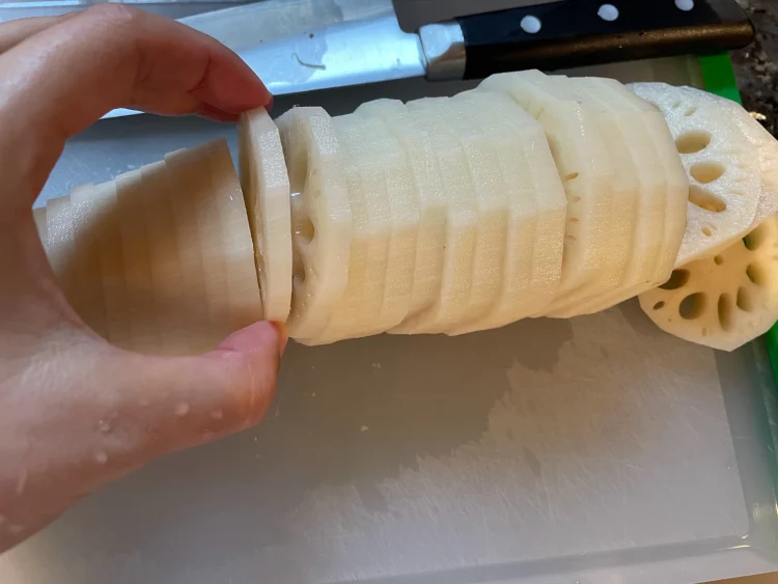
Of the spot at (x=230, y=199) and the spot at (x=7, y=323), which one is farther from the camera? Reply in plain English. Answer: The spot at (x=230, y=199) is farther.
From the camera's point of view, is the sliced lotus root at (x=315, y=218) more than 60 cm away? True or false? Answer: false
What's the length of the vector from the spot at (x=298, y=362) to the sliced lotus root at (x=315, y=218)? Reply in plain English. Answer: It comes to 7.9 cm.
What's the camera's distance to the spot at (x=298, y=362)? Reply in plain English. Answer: Its depth is about 35.4 cm.
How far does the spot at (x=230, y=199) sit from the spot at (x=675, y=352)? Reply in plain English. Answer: Just about 16.7 cm.
